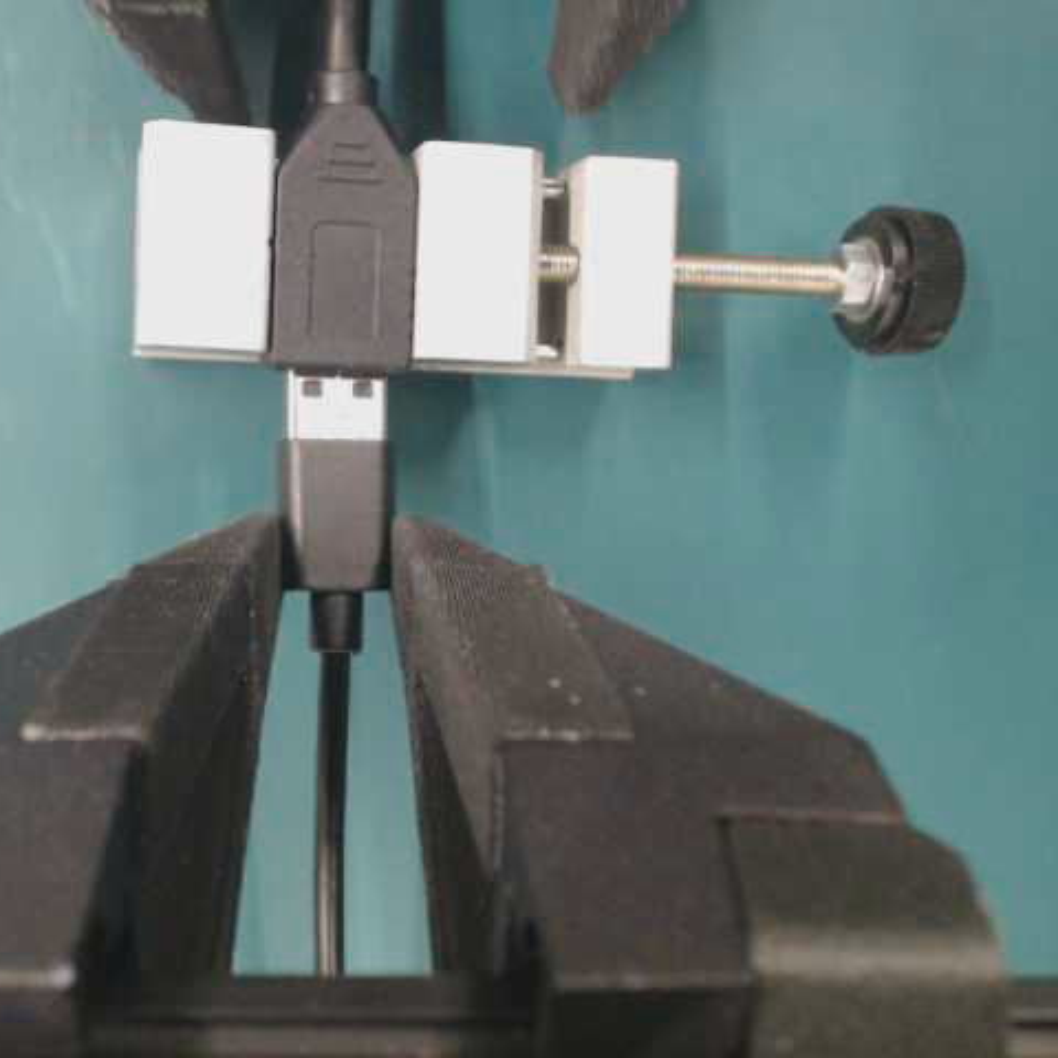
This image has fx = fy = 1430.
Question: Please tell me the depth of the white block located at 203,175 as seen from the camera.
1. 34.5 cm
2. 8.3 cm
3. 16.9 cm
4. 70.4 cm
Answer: 3

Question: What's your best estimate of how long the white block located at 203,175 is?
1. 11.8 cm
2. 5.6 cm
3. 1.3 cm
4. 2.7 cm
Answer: 4

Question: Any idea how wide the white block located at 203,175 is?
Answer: 1.6 cm.

